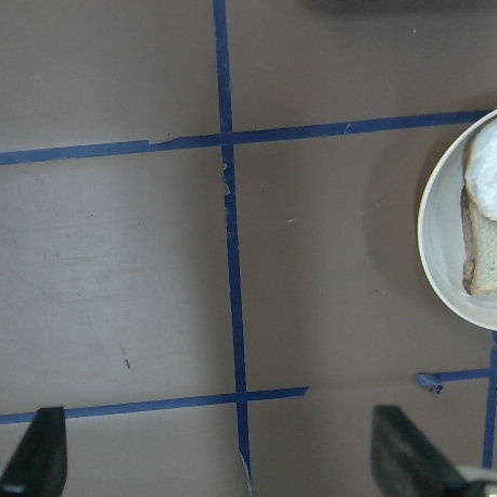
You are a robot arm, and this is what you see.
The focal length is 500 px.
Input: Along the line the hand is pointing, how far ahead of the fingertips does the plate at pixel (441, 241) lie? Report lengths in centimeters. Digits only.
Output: 27.1
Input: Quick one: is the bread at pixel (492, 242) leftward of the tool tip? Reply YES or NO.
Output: NO
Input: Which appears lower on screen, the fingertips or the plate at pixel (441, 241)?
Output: the fingertips
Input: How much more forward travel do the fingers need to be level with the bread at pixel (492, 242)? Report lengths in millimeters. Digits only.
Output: 264
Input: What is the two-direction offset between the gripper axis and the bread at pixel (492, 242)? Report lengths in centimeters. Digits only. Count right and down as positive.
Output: [25.4, -2.6]
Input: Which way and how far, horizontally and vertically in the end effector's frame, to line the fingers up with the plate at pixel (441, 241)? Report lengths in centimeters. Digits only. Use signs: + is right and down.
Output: [21.4, -2.6]
